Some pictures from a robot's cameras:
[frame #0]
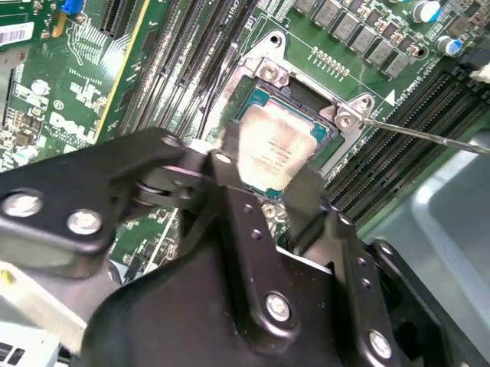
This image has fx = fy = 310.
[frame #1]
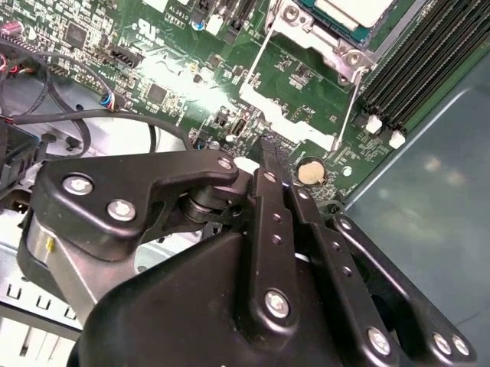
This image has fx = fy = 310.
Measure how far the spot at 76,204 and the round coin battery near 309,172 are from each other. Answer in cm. 18.1 cm
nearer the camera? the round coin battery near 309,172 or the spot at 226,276 The spot at 226,276
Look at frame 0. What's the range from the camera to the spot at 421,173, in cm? 17.7 cm
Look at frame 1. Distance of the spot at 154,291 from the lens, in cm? 6.0 cm
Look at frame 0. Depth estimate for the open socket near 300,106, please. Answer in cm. 15.5 cm
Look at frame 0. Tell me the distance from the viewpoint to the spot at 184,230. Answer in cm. 10.5 cm
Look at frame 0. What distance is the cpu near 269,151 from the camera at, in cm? 16.5 cm
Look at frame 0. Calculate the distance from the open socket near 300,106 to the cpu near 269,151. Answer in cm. 2.9 cm
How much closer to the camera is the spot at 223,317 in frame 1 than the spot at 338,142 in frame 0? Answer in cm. 10.6 cm
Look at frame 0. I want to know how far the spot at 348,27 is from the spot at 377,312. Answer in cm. 11.5 cm
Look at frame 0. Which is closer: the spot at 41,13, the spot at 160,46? The spot at 41,13
